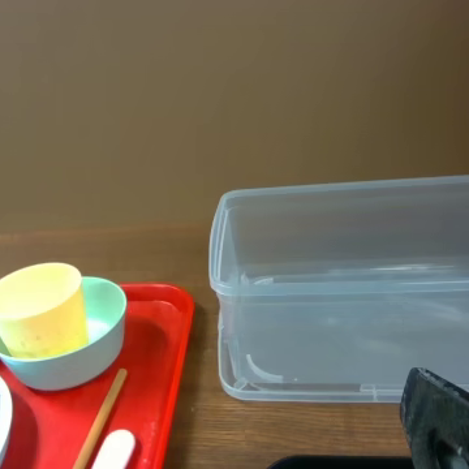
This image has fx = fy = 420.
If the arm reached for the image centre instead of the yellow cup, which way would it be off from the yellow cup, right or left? Right
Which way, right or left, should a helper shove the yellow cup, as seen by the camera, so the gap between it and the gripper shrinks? Right
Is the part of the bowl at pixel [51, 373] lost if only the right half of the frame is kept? Yes
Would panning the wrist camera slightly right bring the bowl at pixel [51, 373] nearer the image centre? No
